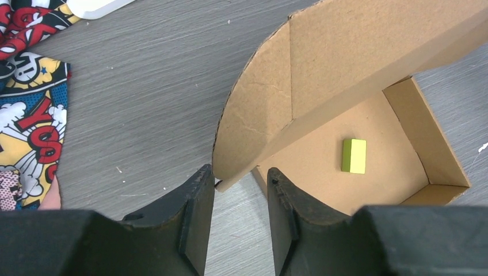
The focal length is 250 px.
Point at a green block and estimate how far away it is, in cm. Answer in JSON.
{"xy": [354, 145], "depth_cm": 37.0}
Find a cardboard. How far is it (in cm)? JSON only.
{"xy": [350, 45], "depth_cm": 11.7}
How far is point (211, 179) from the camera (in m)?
0.13
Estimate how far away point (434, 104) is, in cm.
42.5
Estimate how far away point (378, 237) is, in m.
0.03
